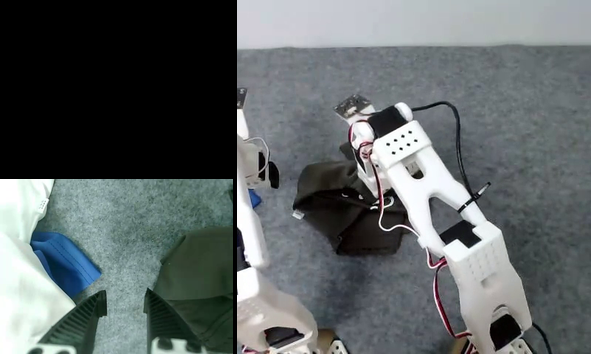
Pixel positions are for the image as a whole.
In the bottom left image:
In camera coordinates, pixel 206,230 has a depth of 16 cm.
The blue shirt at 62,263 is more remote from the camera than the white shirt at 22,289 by 4 cm.
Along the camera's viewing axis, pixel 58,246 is 16 cm out.
